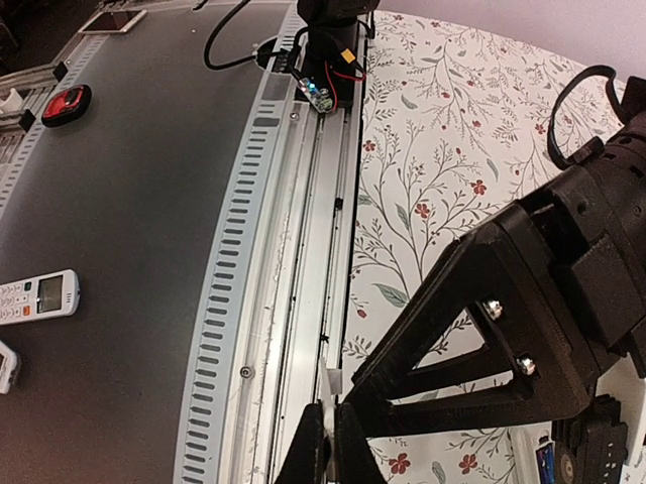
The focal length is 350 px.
the depth at the spot at x=104, y=213, in centimetres?
~33 centimetres
Depth reading at the spot at x=44, y=215, in centimetres?
~32 centimetres
Tell me the distance from the viewpoint to the spot at x=245, y=359. Give it in centimetres.
~27 centimetres
between the spot at x=603, y=132 and the spot at x=297, y=336 which is further from camera
the spot at x=603, y=132
